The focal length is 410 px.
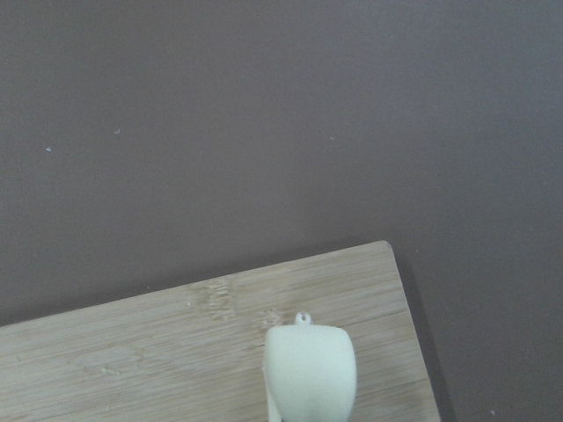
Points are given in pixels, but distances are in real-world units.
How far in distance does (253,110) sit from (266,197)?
50 millimetres

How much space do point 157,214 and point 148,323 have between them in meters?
0.057

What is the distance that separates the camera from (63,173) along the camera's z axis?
214 millimetres

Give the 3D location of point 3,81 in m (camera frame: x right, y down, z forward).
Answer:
(-0.153, -0.072, 0.223)

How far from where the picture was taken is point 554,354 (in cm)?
20.8

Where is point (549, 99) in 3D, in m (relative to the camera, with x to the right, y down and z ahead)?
(0.156, -0.066, 0.237)

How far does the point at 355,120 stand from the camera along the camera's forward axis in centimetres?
22.8

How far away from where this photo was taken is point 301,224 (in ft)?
0.703

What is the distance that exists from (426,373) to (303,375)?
76 millimetres

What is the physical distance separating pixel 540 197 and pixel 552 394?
4.02 inches

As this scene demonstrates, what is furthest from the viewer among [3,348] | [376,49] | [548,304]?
[376,49]

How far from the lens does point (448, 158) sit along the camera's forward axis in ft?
0.743

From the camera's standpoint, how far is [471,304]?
0.211 m

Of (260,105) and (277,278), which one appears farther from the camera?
(260,105)

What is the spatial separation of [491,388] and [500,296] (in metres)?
0.046

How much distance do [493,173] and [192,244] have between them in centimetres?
16.8

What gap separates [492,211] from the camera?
0.727 feet

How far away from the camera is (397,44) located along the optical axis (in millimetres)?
239

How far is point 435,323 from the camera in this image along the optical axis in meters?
0.208

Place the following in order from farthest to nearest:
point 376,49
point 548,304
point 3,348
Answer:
1. point 376,49
2. point 548,304
3. point 3,348

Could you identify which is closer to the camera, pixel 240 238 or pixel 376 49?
pixel 240 238

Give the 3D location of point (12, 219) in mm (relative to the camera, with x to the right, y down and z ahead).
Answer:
(-137, 3, 208)

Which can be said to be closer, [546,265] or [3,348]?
[3,348]
